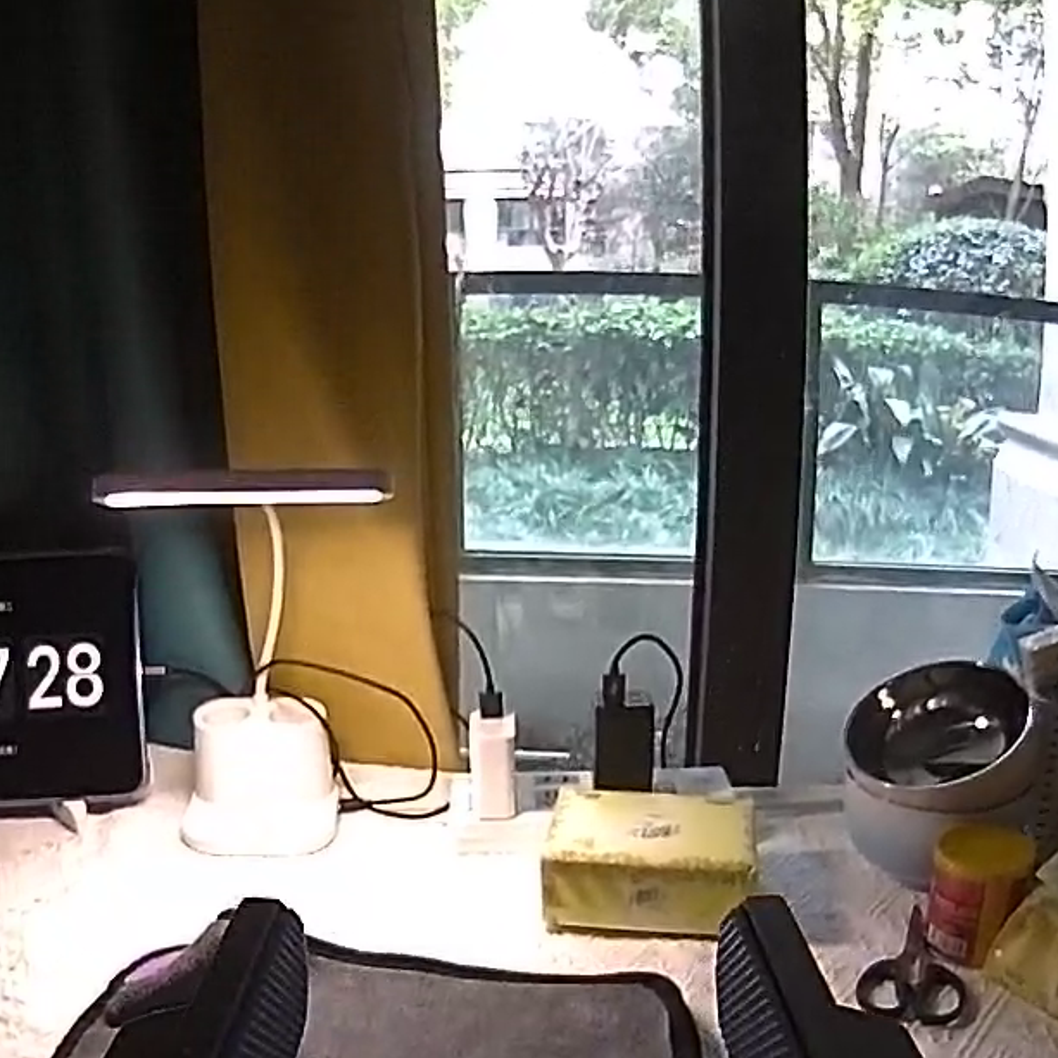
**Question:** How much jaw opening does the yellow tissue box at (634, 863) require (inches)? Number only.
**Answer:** 4.6

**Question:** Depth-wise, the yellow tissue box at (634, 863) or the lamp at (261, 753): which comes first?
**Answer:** yellow tissue box

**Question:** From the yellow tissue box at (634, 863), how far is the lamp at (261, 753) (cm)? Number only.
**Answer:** 26.8

